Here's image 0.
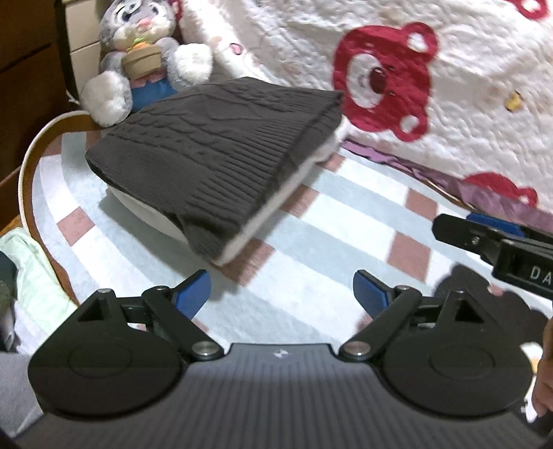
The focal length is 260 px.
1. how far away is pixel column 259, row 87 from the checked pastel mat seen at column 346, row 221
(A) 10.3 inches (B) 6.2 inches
(A) 10.3 inches
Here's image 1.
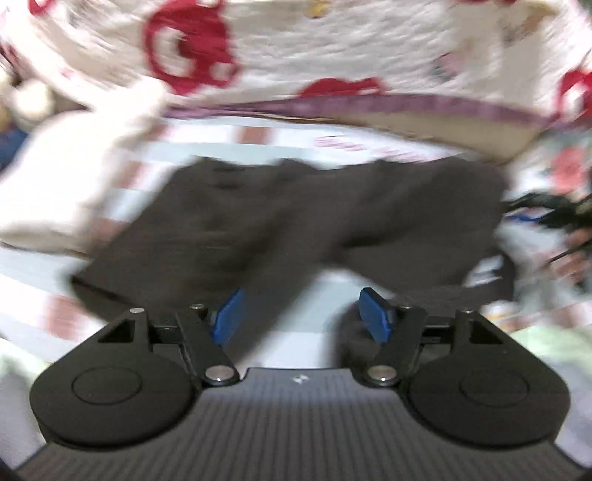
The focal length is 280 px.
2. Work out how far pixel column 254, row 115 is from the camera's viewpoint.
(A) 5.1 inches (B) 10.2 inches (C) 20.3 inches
(C) 20.3 inches
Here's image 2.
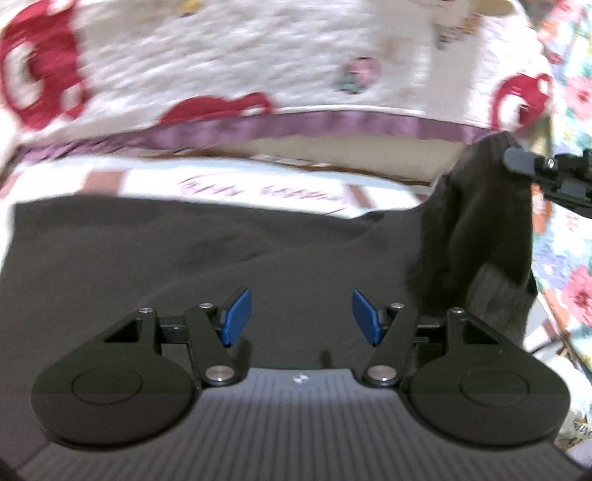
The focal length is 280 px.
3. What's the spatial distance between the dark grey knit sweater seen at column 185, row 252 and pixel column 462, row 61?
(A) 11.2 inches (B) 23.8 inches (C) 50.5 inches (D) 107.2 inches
(B) 23.8 inches
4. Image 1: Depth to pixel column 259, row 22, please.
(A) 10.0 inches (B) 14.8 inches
(B) 14.8 inches
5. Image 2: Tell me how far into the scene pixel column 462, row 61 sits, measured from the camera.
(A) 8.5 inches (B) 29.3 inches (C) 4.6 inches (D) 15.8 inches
(D) 15.8 inches
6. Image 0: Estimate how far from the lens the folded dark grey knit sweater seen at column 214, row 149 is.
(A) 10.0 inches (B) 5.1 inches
(A) 10.0 inches
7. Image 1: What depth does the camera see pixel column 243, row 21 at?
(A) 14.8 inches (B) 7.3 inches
(A) 14.8 inches
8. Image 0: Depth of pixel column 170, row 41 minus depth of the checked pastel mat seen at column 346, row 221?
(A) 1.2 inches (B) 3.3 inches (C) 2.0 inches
(B) 3.3 inches
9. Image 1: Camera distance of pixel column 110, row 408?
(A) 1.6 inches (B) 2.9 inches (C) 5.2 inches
(A) 1.6 inches
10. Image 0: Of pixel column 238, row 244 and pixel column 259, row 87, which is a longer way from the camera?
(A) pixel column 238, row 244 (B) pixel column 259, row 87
(B) pixel column 259, row 87
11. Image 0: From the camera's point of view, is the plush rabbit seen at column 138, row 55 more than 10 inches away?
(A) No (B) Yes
(B) Yes
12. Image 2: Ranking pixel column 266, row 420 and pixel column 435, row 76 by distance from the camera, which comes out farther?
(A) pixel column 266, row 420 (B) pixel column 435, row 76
(B) pixel column 435, row 76
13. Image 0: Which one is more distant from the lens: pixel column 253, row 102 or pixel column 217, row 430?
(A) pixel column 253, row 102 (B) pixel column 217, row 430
(A) pixel column 253, row 102
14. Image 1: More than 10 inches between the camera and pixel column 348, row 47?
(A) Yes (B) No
(A) Yes
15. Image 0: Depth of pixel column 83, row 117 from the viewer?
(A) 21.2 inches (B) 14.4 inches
(B) 14.4 inches
